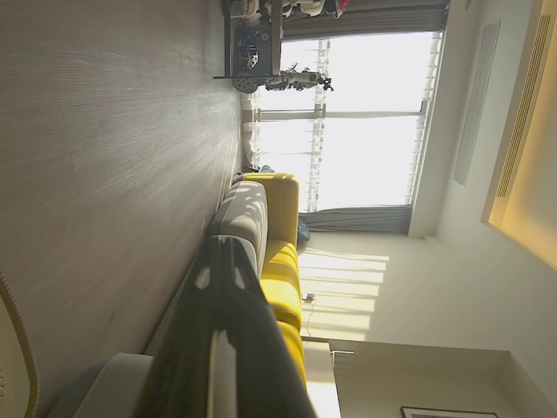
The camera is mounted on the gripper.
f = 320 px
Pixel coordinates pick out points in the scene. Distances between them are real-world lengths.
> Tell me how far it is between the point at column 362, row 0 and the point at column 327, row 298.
2.93 m.
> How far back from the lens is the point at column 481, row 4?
3.53 m.
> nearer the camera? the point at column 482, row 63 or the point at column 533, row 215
The point at column 533, row 215.
